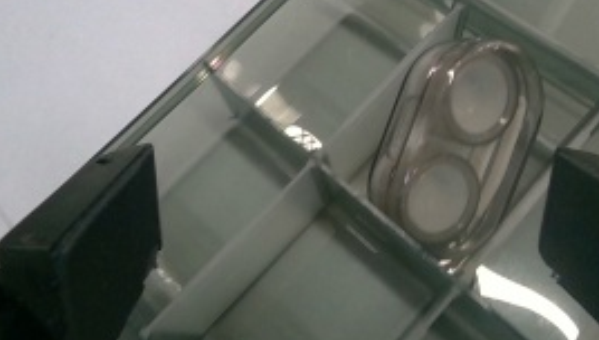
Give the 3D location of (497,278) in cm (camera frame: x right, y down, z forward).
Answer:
(6.1, 3.3, 14.9)

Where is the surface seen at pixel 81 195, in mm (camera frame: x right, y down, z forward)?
(-34, 4, 76)

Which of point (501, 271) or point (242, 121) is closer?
point (501, 271)

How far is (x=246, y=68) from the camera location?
0.598ft

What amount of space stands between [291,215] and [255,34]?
0.253 feet

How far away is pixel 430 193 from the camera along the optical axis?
134 mm

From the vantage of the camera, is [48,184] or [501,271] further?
[48,184]

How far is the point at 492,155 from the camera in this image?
0.133m

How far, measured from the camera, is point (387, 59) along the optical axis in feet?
0.593

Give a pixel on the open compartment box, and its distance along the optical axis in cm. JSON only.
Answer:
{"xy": [302, 218], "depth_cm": 15.5}

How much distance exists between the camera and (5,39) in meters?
0.216

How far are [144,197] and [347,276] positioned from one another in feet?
0.281

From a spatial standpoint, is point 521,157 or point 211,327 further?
point 211,327

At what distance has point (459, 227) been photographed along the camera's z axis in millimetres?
134

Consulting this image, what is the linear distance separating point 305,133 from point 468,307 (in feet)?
0.259

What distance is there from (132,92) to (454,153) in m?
0.130

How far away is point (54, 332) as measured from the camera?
0.067m

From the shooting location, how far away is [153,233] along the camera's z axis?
94 mm

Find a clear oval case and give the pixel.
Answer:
(457,150)
